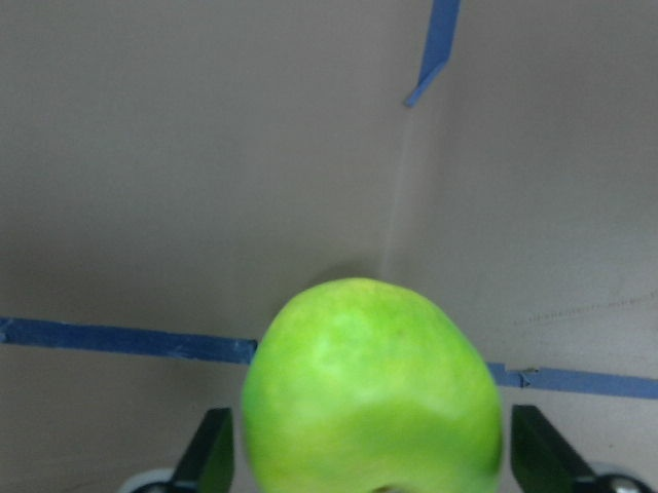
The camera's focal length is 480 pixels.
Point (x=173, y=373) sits 7.1 inches from the camera.
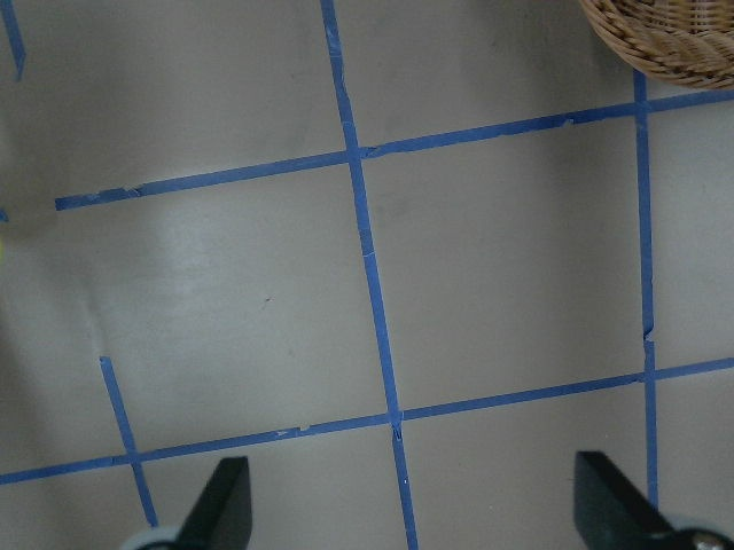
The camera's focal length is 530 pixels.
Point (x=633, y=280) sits 18.4 inches from the camera.
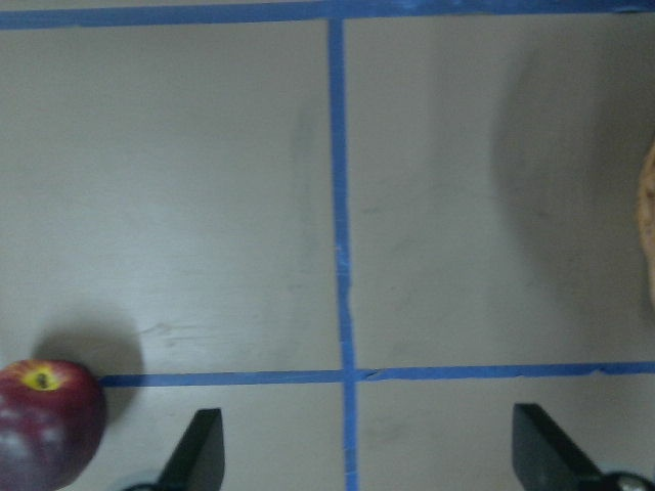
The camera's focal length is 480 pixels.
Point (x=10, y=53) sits 10.9 inches from the camera.
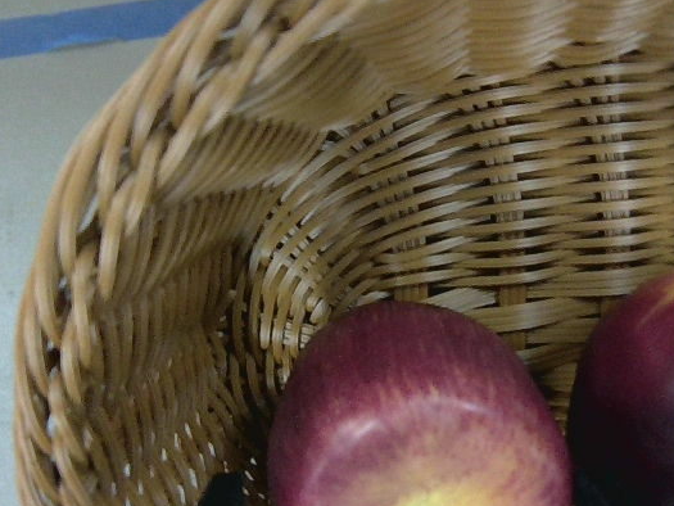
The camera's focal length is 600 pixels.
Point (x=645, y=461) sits 5.6 inches from the camera.
